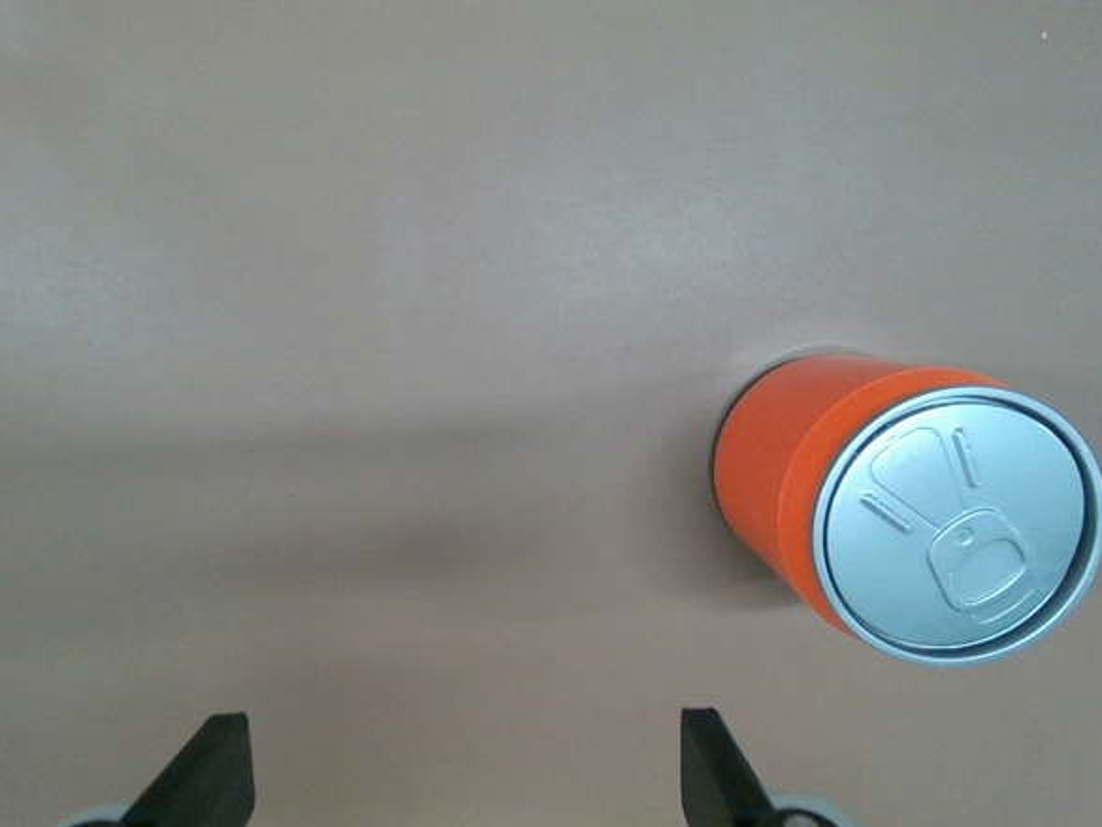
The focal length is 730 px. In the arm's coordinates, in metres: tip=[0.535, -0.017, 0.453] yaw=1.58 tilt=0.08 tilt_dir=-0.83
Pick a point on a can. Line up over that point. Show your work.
Can: pixel (927, 503)
Spot straight below the gripper: (527, 435)
Error right in the picture ≈ 0.233 m
Error up in the picture ≈ -0.013 m
Picture right, in the arm's axes = (cos(yaw), sin(yaw)) = (cos(1.58), sin(1.58)) = (-0.009, 1.000)
Picture up, in the arm's axes = (-sin(yaw), cos(yaw)) = (-1.000, -0.009)
Move = error right × picture right + error up × picture up = 0.233 × (-0.009, 1.000) + (-0.013) × (-1.000, -0.009) = (0.011, 0.233) m
Target = tip + move = (0.535, -0.017) + (0.011, 0.233) = (0.546, 0.216) m
Length of the move = √(0.011² + 0.233²) = 0.233 m
Lined up before moving (within 0.02 m)? 0.233 ≥ 0.02, so no
